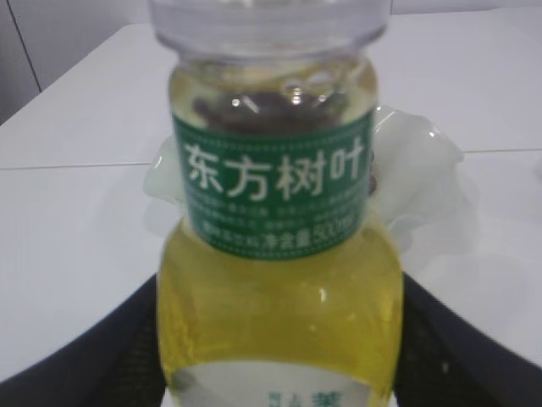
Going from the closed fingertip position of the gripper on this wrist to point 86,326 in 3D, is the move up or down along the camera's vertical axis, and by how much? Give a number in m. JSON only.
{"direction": "down", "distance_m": 0.050}

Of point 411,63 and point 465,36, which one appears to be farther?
point 465,36

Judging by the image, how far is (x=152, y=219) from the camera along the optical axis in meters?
0.334

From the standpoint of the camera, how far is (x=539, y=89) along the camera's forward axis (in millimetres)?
509

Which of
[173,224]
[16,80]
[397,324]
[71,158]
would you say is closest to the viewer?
[397,324]

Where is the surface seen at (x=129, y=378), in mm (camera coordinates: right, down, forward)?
(-28, 38, 84)

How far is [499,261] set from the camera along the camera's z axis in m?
0.279

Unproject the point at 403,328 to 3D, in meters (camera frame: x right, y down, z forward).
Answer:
(0.032, 0.033, 0.100)

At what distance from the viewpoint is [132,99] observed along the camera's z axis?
55.0 cm

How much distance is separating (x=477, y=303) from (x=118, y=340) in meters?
0.231

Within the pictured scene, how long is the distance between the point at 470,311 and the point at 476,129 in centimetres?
25.1

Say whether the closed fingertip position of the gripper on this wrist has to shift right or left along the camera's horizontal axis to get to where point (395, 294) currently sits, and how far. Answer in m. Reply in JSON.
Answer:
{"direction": "right", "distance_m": 0.029}

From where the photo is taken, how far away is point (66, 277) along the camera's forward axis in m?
0.286

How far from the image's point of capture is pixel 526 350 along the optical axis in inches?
8.81

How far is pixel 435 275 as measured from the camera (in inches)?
10.66

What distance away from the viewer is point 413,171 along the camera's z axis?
0.320 metres

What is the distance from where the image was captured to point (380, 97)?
0.518 meters

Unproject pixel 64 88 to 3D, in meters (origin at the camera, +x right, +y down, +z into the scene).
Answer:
(-0.293, -0.143, 0.596)

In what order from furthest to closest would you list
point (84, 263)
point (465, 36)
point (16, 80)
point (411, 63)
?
point (16, 80)
point (465, 36)
point (411, 63)
point (84, 263)

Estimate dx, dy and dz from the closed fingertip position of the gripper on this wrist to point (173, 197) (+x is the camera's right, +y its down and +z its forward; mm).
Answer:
(-66, -26, 152)

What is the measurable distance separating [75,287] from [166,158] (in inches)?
4.23

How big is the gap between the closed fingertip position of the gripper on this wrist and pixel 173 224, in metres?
0.222

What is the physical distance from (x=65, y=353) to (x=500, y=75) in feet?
2.003

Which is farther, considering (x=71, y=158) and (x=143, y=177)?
(x=71, y=158)

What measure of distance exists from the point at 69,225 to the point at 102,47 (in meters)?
0.535

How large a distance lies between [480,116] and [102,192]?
1.303 feet

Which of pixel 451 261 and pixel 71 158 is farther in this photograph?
pixel 71 158
